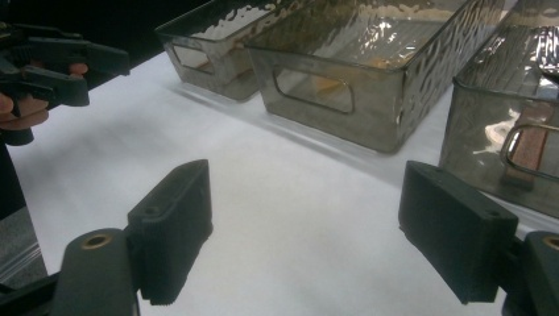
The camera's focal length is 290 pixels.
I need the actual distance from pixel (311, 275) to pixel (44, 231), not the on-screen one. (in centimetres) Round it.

About 25 centimetres.

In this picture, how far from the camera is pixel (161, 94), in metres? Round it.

About 0.41 metres from the camera.

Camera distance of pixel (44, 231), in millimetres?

Depth: 258 millimetres.

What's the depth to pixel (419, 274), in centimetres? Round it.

That's 16 centimetres.

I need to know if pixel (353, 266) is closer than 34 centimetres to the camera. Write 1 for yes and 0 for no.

1

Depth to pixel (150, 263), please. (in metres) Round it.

Approximately 0.07 metres.

